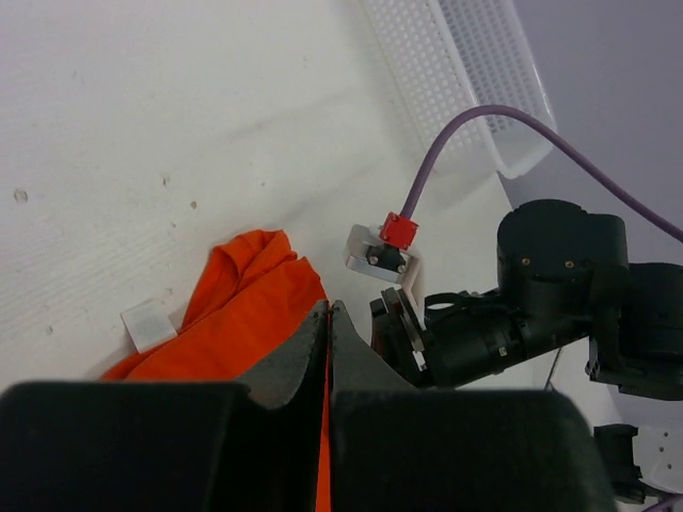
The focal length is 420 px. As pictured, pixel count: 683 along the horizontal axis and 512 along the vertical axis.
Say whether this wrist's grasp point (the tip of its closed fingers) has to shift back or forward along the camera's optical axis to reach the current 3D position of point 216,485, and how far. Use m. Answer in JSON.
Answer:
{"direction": "back", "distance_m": 0.115}

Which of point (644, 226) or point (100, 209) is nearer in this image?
point (100, 209)

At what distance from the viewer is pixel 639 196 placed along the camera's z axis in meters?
0.650

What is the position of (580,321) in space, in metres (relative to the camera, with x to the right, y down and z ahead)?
(0.152, 0.041, 0.271)

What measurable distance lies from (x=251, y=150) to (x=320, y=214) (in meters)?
0.089

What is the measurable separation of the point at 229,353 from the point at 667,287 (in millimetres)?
288

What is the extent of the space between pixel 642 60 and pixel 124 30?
64.3 centimetres

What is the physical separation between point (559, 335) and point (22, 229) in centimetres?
34.0

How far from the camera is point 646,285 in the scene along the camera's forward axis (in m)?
0.263

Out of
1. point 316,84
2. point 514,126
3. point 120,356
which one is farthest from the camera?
point 514,126

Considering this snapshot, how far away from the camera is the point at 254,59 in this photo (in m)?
0.389

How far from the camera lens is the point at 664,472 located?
18.33 inches

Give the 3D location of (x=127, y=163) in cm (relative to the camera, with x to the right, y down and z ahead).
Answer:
(-15.5, -6.7, 28.9)

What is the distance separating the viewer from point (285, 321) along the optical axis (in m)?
0.319

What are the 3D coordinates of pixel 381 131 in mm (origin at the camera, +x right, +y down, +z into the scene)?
(40, -156, 507)

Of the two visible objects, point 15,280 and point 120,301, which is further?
point 120,301

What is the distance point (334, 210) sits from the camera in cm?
42.3

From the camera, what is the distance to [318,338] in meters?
0.110

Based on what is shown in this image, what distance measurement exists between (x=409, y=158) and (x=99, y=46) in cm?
35.5

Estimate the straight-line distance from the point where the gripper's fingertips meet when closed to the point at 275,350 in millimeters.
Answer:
49

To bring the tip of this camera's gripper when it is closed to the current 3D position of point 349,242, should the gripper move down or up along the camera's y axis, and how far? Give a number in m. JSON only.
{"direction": "up", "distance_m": 0.036}

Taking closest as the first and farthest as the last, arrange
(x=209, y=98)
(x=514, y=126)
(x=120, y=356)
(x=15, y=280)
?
(x=15, y=280)
(x=120, y=356)
(x=209, y=98)
(x=514, y=126)

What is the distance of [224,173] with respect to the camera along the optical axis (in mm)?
343

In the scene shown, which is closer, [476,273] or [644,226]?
[476,273]

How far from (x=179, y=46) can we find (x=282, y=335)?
248mm

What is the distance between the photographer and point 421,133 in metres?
0.550

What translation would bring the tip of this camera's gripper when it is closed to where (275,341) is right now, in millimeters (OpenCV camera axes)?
(-46, 37, 164)
